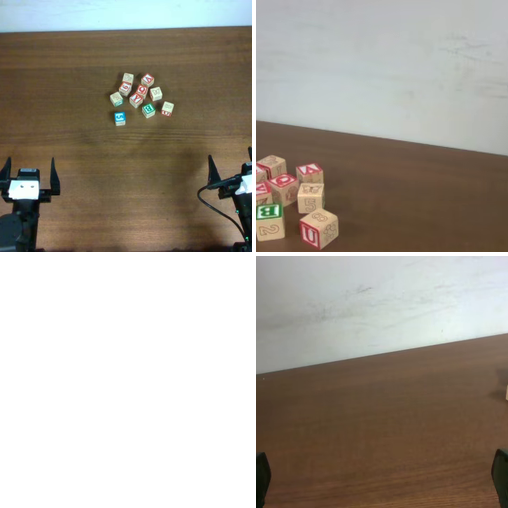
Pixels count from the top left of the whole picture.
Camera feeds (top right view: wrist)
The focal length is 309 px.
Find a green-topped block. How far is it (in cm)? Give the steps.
Position in the image: (268, 221)
Endpoints: (268, 204), (270, 239)
Apparent size = sqrt((270 - 268)^2 + (239 - 204)^2) = 35 px
Physical size ≈ 4.2 cm
Depth = focal length * physical size / apparent size = 309 * 4.2 / 35 = 37.1 cm
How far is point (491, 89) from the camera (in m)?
0.582
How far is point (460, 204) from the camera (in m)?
0.463
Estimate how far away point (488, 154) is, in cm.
63.5
